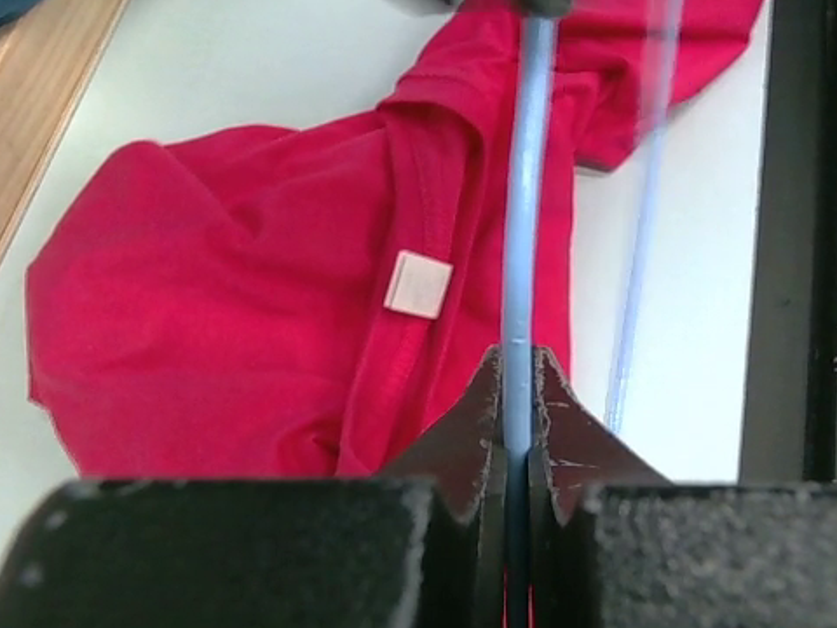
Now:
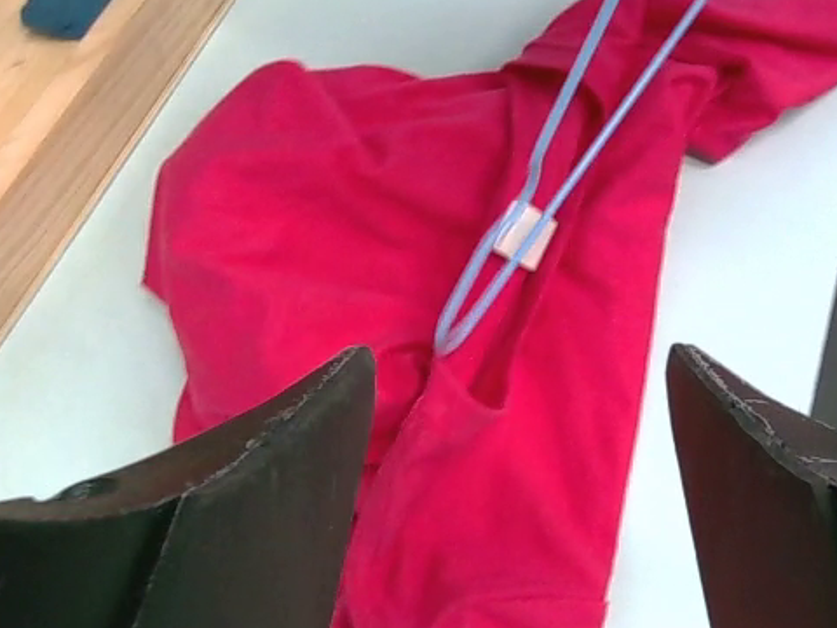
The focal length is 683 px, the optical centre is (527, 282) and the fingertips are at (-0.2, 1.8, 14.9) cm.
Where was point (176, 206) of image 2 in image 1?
[44, 319]
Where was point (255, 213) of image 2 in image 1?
[130, 311]
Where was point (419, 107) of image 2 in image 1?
[293, 164]
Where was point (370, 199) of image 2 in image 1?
[251, 274]
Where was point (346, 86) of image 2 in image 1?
[210, 156]
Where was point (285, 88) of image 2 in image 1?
[141, 171]
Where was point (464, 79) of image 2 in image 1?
[340, 124]
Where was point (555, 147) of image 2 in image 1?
[439, 185]
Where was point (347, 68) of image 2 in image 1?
[212, 135]
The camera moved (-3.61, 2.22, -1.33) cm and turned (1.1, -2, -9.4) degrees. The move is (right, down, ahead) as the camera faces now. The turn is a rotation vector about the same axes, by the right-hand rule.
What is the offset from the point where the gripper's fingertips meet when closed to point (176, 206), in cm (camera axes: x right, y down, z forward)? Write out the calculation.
Match in image 1: (44, 319)
Lens distortion: small
With the camera's turn undone = (44, 319) rotated by (-1.1, 2, 9.4) degrees = (78, 255)
Disparity in x = 78 - 176 = -98 px
Pixels from centre = 78 - 527 = -449 px
Depth = (focal length · move right - pixels from centre · move ahead) / disparity = (683 · (-3.61) - (-449) · (-1.33)) / (-98) = (-2465.63 - 597.17) / (-98) = -3062.8 / (-98) = 31.3 cm
Right of the camera = (x - centre x) · depth / focal length = (176 - 527) · 31.3 / 683 = -16.1 cm
Down from the camera = (y - centre y) · depth / focal length = (206 - 282) · 31.3 / 683 = -3.5 cm
Offset = (right, down, depth) - fingertips = (-16.1, -3.5, 31.3) - (-0.2, 1.8, 14.9) = (-15.9, -5.3, 16.4) cm
Between the fingers? no
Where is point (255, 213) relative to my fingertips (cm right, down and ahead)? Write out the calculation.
Match in image 1: (130, 311)
Lens distortion: small
With the camera's turn undone = (130, 311) rotated by (-1.1, 2, 9.4) degrees = (161, 261)
Disparity in x = 161 - 255 = -94 px
Pixels from centre = 161 - 527 = -366 px
Depth = (focal length · move right - pixels from centre · move ahead) / disparity = (683 · (-3.61) - (-366) · (-1.33)) / (-94) = (-2465.63 - 486.78) / (-94) = -2952.41 / (-94) = 31.4 cm
Right of the camera = (x - centre x) · depth / focal length = (255 - 527) · 31.4 / 683 = -12.5 cm
Down from the camera = (y - centre y) · depth / focal length = (213 - 282) · 31.4 / 683 = -3.2 cm
Offset = (right, down, depth) - fingertips = (-12.5, -3.2, 31.4) - (-0.2, 1.8, 14.9) = (-12.3, -5.0, 16.5) cm
Between the fingers? no
